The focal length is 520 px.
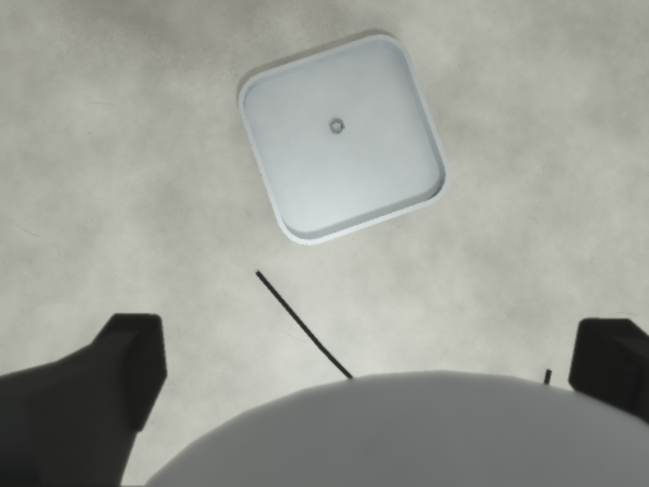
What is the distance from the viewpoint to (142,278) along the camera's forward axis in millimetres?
366

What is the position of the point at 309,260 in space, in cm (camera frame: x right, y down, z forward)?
(-1.1, 1.2, 37.5)

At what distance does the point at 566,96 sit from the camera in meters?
0.39

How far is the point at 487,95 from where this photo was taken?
0.39 metres

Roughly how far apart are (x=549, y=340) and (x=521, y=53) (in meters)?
0.21

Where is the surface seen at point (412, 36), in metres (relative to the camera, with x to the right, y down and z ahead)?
(0.064, -0.152, 0.381)

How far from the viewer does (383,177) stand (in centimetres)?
37.6

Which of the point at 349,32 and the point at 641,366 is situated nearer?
the point at 641,366

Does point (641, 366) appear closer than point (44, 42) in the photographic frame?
Yes

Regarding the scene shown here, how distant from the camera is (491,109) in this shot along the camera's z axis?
0.39 meters

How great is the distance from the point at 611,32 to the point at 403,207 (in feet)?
0.67

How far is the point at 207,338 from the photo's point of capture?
1.211 feet

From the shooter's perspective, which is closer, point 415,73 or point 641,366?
point 641,366

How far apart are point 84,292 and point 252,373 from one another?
132mm

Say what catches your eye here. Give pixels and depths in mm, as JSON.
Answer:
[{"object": "tray", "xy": [355, 161], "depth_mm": 375}, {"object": "nut", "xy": [340, 123], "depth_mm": 371}]

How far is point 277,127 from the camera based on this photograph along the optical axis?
0.37 meters

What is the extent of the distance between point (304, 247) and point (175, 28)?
0.18 m

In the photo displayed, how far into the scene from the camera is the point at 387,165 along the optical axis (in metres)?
0.38
